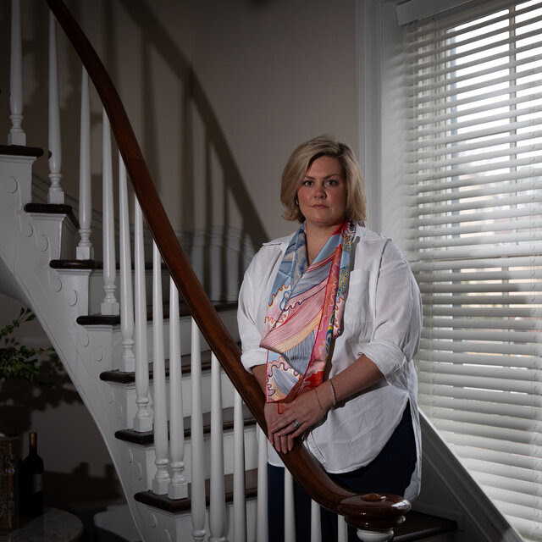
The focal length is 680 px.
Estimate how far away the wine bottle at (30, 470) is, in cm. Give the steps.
Edges: (32, 432), (32, 518)
Actual size ≈ 34.8 cm
Apparent size = 518 - 432 = 86 px
Distance from the camera = focal length × actual size / apparent size = 680 × 34.8 / 86 = 275.2 cm
